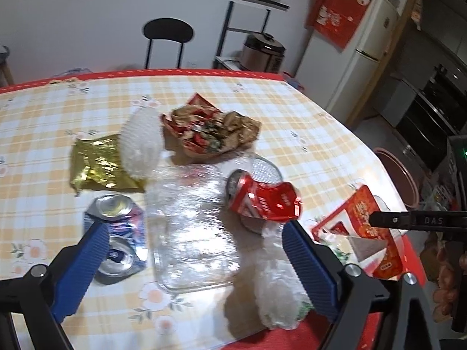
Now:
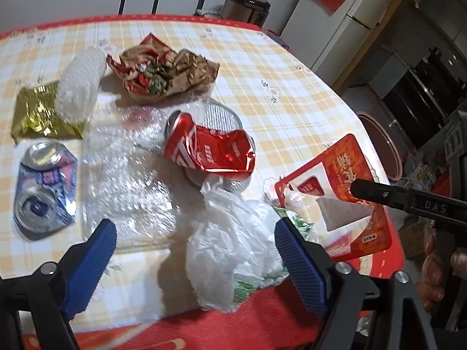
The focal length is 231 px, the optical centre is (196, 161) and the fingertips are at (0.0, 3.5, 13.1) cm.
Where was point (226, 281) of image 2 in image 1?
[295, 301]
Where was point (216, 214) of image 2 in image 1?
[280, 252]
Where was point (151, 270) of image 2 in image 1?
[218, 304]
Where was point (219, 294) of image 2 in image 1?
[288, 312]
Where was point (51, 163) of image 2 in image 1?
[121, 215]
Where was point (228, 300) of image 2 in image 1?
[293, 317]
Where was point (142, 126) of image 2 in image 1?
[203, 181]
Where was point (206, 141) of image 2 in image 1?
[260, 193]
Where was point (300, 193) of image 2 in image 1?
[332, 234]
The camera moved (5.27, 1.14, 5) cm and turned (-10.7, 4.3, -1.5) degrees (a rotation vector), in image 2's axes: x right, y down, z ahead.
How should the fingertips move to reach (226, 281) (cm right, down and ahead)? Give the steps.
Match in image 1: (295, 301)
Lens distortion: too large to triangulate
Depth ≈ 14.7 cm
Right of the camera ≈ 2.1 cm
Down from the camera ≈ 8.5 cm
From the fingertips = (right, down, depth) - fingertips = (2.1, 8.5, 14.7) - (0.0, 3.5, 13.1) = (2.1, 5.0, 1.6) cm
Is that point where the fingertips would close? no
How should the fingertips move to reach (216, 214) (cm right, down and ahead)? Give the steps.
Match in image 1: (280, 252)
Lens distortion: too large to triangulate
Depth ≈ 17.8 cm
Right of the camera = (x - centre x) × depth / focal length = (216 - 196) × 17.8 / 231 = 1.5 cm
Down from the camera = (y - centre y) × depth / focal length = (214 - 161) × 17.8 / 231 = 4.1 cm
From the fingertips = (right, down, depth) - fingertips = (1.5, 4.1, 17.8) - (0.0, 3.5, 13.1) = (1.5, 0.6, 4.7) cm
Is that point where the fingertips would close? no
